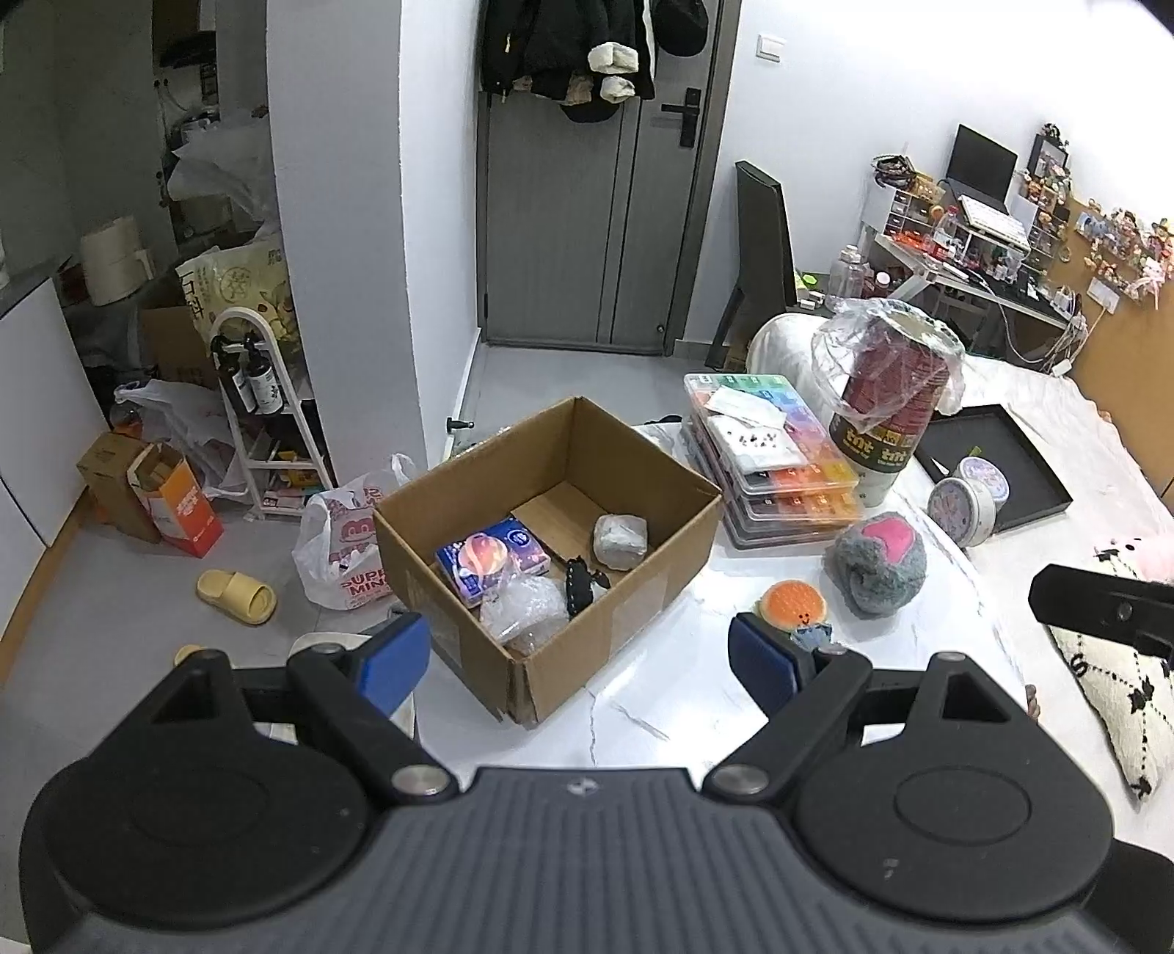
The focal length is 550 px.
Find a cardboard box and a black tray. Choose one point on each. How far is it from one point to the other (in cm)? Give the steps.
Cardboard box: pixel (569, 465), depth ≈ 50.3 cm
Black tray: pixel (988, 428), depth ≈ 111.0 cm
Gap across the image ≈ 107.0 cm
Depth gap = 111.0 - 50.3 = 60.7 cm
Total distance = √(gap across the image² + depth gap²) = √(107.0² + 60.7²) = 123.0 cm
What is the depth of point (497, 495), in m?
0.449
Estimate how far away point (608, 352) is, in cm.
207.9
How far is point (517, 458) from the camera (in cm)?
44.3
